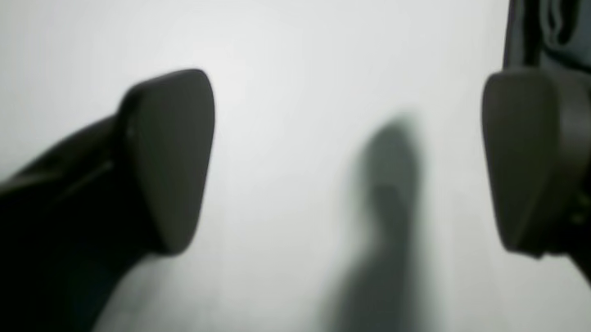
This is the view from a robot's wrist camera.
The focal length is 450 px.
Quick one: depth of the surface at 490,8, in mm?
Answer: 164 mm
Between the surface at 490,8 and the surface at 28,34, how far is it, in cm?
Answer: 15.5 cm
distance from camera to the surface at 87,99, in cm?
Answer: 12.7 cm
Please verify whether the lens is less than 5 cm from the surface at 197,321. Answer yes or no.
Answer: no
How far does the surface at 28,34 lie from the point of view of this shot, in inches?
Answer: 4.9 in
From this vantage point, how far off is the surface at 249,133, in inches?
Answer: 5.5 in
